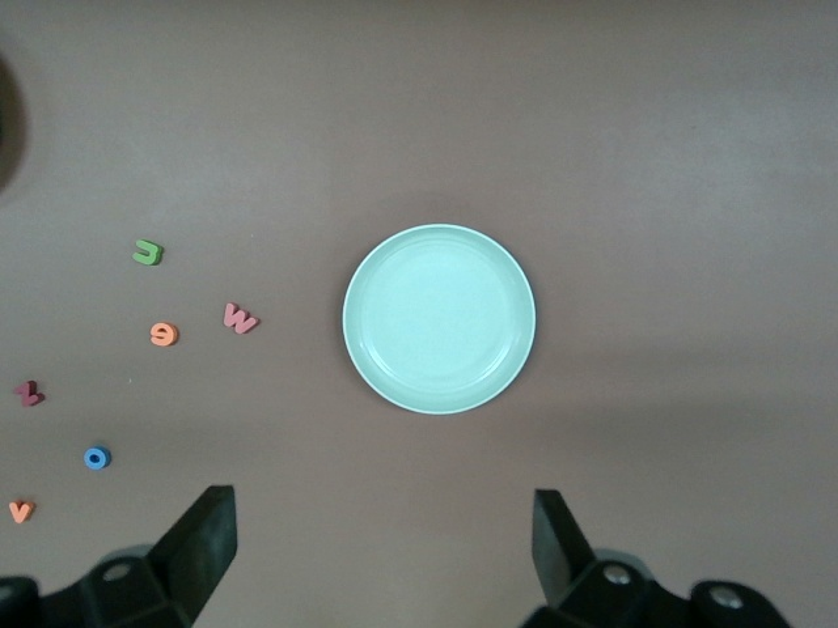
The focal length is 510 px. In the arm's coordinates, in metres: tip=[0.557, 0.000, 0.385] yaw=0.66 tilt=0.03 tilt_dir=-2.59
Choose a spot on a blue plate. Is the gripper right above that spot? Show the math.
Blue plate: at (440, 304)
Spot straight below the gripper: (418, 331)
Gap right in the picture ≈ 0.023 m
Gap up in the picture ≈ 0.029 m
Picture right, in the arm's axes = (cos(yaw), sin(yaw)) = (cos(0.66), sin(0.66)) = (0.790, 0.613)
Picture up, in the arm's axes = (-sin(yaw), cos(yaw)) = (-0.613, 0.790)
Move = gap right · picture right + gap up · picture up = 0.023 · (0.790, 0.613) + 0.029 · (-0.613, 0.790) = (0.000, 0.037) m
Goal = tip + move = (0.557, 0.000) + (0.000, 0.037) = (0.557, 0.037) m
Distance to move = √(0.000² + 0.037²) = 0.037 m
Lined up (within 0.02 m)? 0.037 ≥ 0.02, so no
